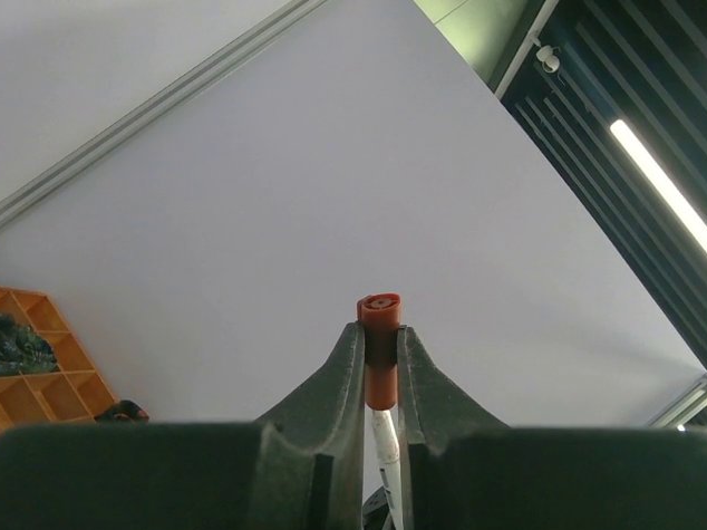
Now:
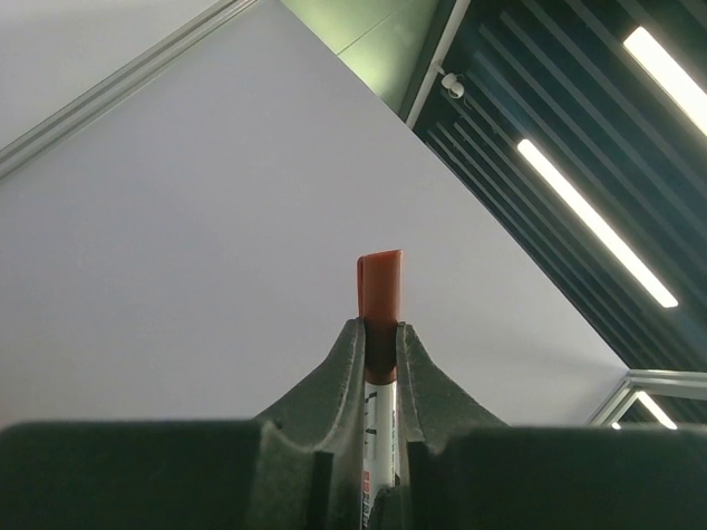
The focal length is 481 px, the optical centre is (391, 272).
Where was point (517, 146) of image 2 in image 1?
[610, 127]
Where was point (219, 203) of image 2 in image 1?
[315, 171]
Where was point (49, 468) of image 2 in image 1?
on the gripper
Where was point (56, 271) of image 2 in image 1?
[171, 223]
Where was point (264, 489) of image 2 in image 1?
on the gripper
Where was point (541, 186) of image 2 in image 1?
[631, 171]
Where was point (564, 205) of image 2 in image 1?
[654, 193]
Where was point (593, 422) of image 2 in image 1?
[657, 423]
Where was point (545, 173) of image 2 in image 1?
[638, 157]
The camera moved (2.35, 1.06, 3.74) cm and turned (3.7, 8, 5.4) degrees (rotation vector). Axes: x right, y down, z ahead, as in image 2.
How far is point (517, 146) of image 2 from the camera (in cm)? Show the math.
Same point in image 1: (610, 127)
Lens distortion: small
Corrected for the turn = (610, 127) rotated by (-3.7, -8, -5.4) degrees = (518, 151)
Disparity in y = 151 - 146 = 5 px, too small to triangulate
Estimated depth ~ 250.9 cm
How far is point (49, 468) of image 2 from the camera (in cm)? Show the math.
Same point in image 1: it moves with the camera, so can't triangulate
Estimated depth ~ 3.1 cm
